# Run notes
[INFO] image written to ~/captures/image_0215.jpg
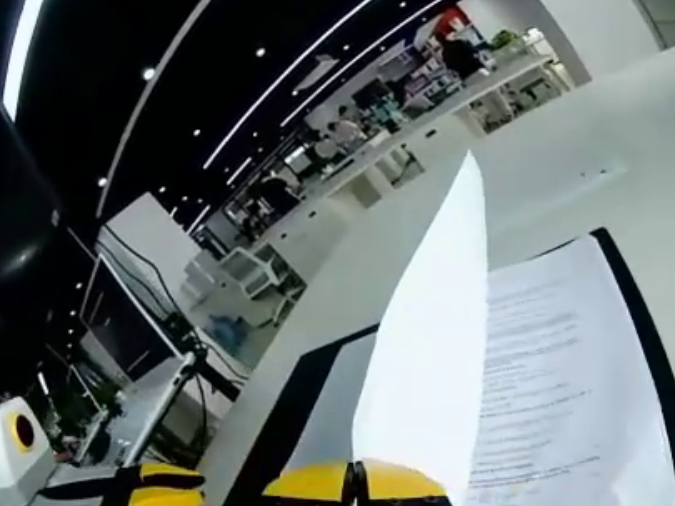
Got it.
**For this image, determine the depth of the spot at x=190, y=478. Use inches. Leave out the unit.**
7.4

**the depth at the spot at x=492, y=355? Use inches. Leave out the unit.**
10.4

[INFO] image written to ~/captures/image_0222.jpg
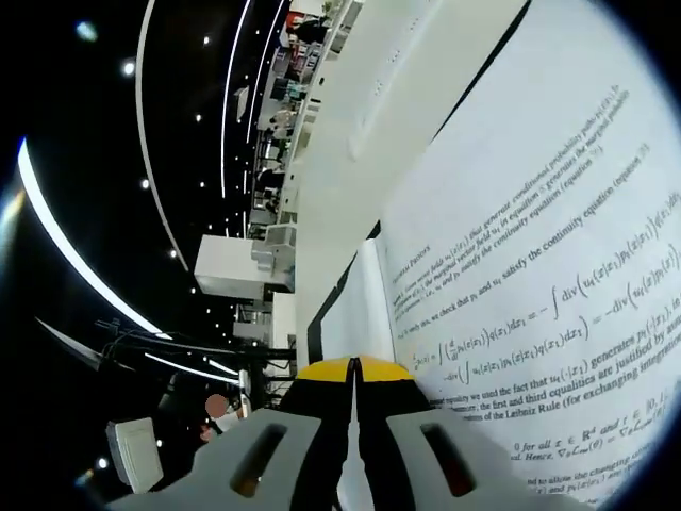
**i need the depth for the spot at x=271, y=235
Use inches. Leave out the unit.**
124.6

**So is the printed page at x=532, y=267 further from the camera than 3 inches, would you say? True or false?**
false

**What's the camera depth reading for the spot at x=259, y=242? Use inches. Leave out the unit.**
145.3

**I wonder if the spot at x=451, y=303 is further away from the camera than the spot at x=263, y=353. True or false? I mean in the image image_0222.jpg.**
false

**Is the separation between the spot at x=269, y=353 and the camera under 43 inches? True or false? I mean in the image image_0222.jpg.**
true

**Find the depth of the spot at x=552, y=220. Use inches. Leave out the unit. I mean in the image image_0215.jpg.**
14.8

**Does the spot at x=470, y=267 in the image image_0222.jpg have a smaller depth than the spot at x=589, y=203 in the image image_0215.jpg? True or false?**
true

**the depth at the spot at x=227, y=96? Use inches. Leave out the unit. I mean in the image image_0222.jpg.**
129.9

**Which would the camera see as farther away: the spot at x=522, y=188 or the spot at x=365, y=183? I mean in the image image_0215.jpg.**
spot at x=365, y=183

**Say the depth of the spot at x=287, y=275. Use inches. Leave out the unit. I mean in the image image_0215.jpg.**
134.2

